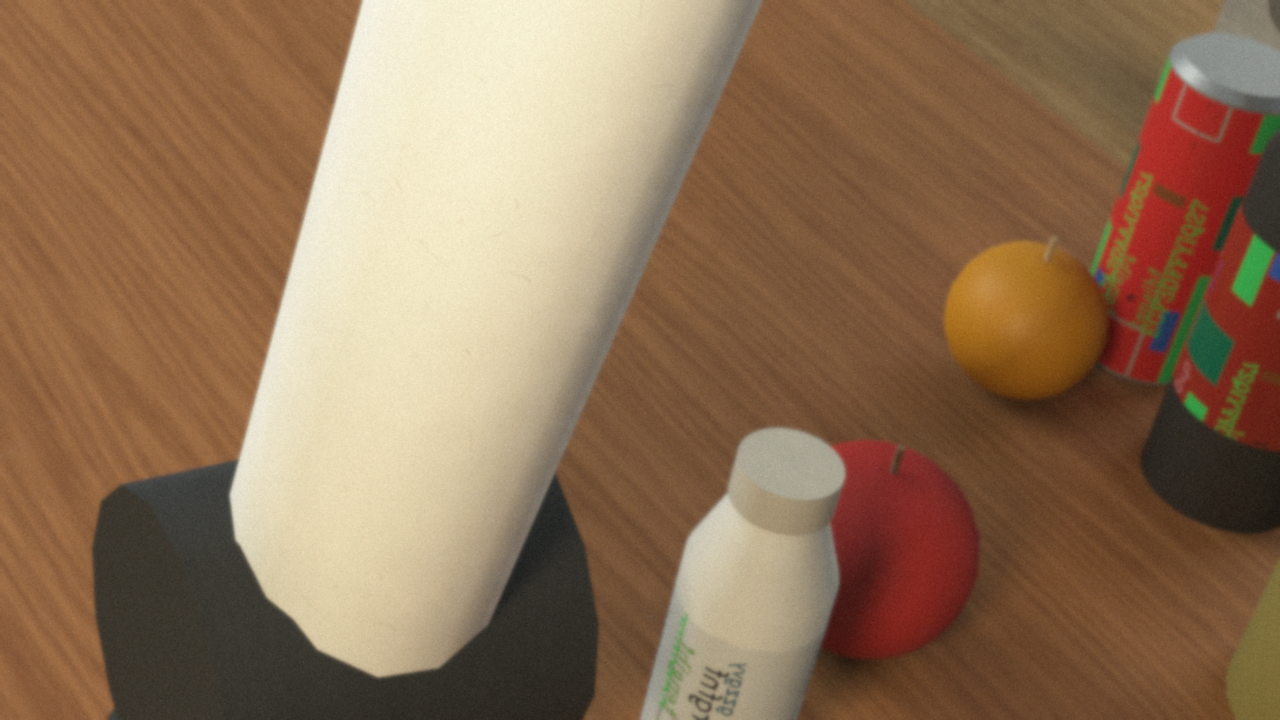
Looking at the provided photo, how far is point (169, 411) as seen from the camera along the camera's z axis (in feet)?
2.567

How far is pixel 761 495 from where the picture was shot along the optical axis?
612 millimetres

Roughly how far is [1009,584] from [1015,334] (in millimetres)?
102

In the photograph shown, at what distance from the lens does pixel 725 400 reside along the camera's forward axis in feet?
2.771

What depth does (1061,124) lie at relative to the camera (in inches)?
41.68

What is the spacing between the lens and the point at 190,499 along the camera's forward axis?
549 mm

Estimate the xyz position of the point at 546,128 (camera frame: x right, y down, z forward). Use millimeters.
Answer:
(-17, -42, 411)

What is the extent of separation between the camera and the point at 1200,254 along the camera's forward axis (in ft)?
2.818

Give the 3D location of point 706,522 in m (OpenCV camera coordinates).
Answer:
(0.019, 0.045, 0.638)

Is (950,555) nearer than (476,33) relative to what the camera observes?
No

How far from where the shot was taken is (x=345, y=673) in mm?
541

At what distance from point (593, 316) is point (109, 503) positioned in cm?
17.4

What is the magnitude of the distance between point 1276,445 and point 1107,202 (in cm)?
22.3

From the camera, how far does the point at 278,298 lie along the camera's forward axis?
844 millimetres

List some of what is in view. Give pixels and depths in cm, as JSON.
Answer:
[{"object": "can", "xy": [1182, 198], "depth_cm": 84.8}]

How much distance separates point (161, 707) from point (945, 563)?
259mm

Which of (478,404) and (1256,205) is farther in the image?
(1256,205)

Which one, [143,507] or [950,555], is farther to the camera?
[950,555]
